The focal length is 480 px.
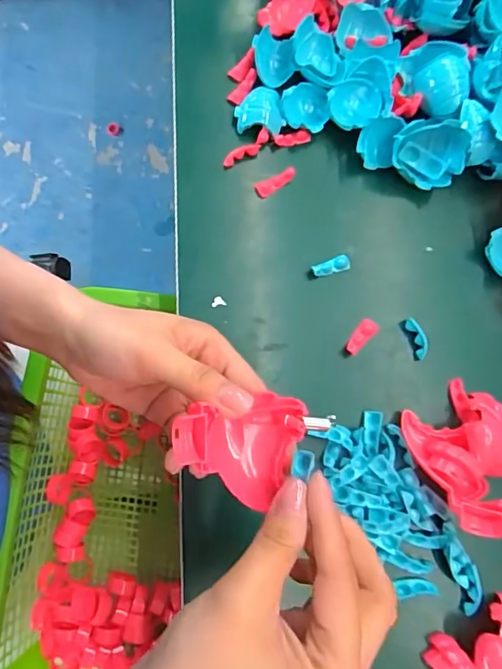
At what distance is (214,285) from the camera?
13.66 inches

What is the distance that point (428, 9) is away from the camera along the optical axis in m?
0.385

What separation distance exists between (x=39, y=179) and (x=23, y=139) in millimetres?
120

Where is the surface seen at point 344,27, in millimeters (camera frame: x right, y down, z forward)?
(68, -248, 399)

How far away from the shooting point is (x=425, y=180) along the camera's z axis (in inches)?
14.84

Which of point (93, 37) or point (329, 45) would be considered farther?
point (93, 37)

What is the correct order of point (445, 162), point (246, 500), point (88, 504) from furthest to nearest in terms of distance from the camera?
point (88, 504), point (445, 162), point (246, 500)

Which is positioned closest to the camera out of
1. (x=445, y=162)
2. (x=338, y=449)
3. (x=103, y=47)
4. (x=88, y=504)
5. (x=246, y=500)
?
(x=246, y=500)

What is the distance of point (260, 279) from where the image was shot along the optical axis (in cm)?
35.2

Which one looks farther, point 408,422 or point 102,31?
point 102,31

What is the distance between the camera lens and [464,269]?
387 millimetres

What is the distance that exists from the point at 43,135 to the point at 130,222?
0.335m

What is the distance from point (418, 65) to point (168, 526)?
47.6 centimetres

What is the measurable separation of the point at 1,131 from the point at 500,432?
124.0 centimetres

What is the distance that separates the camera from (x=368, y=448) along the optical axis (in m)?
0.339

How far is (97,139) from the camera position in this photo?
3.761ft

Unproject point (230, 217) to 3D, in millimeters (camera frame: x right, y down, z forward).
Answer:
(-21, -89, 362)

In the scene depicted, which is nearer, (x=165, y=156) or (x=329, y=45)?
(x=329, y=45)

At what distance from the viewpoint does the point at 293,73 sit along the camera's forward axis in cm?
37.6

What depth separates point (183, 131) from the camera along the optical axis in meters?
0.379

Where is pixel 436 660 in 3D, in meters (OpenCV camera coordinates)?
(0.103, 0.193, 0.322)

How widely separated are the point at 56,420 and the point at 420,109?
15.19 inches

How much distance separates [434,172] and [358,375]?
0.157 metres
